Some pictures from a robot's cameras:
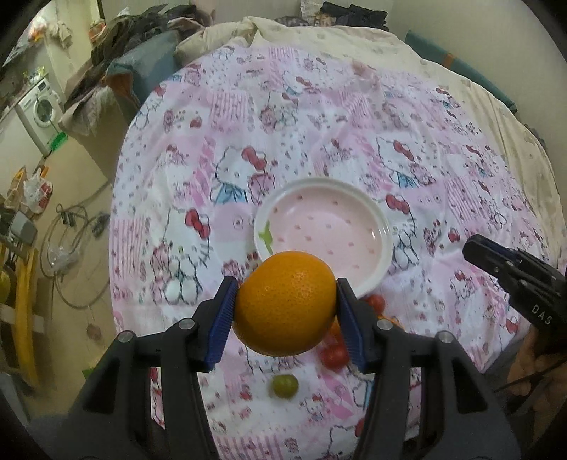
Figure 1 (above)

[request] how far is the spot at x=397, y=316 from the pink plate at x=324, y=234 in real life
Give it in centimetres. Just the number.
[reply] 16.4
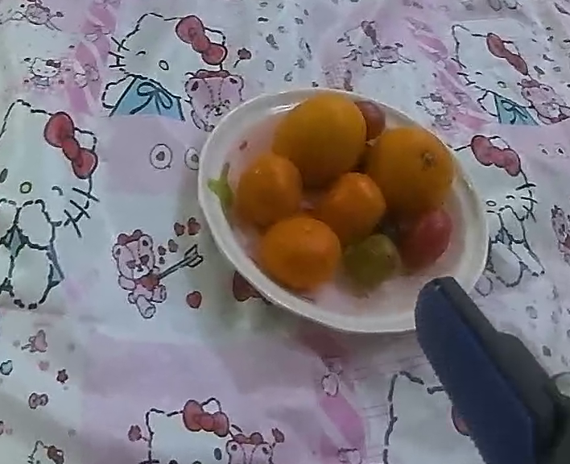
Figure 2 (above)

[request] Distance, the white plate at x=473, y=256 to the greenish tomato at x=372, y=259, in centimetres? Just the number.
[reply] 7.1
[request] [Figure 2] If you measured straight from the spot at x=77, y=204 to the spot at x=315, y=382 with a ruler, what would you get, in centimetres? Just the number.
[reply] 16.6
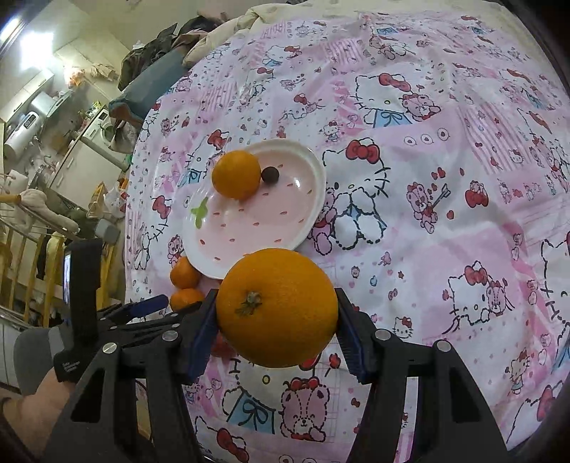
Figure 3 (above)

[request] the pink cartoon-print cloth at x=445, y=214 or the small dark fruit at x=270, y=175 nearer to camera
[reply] pink cartoon-print cloth
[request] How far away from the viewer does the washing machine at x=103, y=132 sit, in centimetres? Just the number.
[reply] 179.6
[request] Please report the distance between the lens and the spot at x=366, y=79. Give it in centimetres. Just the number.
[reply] 26.3
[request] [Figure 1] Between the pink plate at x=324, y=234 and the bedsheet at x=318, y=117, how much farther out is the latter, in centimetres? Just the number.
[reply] 13.4
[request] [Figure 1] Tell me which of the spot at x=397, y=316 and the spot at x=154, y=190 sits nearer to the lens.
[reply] spot at x=397, y=316
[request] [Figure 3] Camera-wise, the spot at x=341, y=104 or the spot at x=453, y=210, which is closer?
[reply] spot at x=453, y=210
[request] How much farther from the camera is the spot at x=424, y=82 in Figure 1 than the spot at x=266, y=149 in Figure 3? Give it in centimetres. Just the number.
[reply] 33.7
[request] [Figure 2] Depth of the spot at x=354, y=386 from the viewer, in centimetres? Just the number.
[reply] 26.9
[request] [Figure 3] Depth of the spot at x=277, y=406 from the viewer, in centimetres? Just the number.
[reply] 15.4
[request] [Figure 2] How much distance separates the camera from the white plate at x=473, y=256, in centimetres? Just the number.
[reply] 30.9
